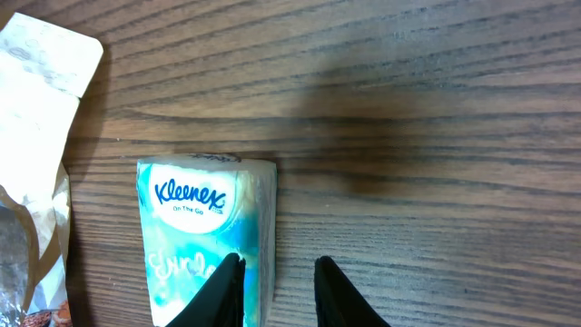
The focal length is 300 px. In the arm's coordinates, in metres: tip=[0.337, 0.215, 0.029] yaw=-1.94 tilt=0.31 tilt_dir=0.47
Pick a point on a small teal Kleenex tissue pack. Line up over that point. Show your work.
Small teal Kleenex tissue pack: at (206, 193)
Spot straight below the gripper: (307, 223)
Gap right in the image ≈ -0.032 m
Gap up in the image ≈ 0.021 m
Image right, in the arm's axes = (cos(yaw), sin(yaw)) = (cos(-1.94), sin(-1.94)) = (-0.361, -0.933)
Image up, in the arm's axes = (-sin(yaw), cos(yaw)) = (0.933, -0.361)
Move = gap right * image right + gap up * image up = -0.032 * (-0.361, -0.933) + 0.021 * (0.933, -0.361) = (0.031, 0.022) m
Target = tip + move = (0.337, 0.215) + (0.031, 0.022) = (0.368, 0.237) m
Length of the move = sqrt(0.031^2 + 0.022^2) = 0.038 m
Already lined up (within 0.02 m)? 0.038 >= 0.02, so no
